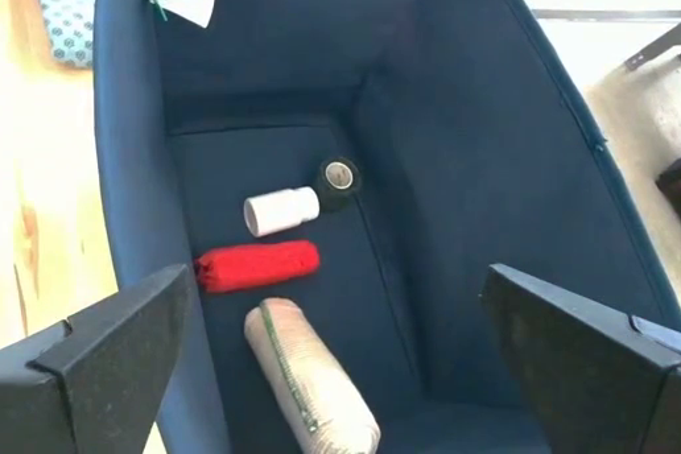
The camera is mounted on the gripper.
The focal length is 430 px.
Which of the two, the white bottle or the pale gauze roll, is farther from the gripper's fingertips right now?
A: the white bottle B: the pale gauze roll
A
Horizontally in the frame, is the hand to the right or left of the red tube?
A: right B: left
A
In the image, should the pale gauze roll move up or down to reach the red tube?
A: down B: up
B
gripper goes 20 centimetres forward, fingertips past the red tube?
A: No B: Yes
A
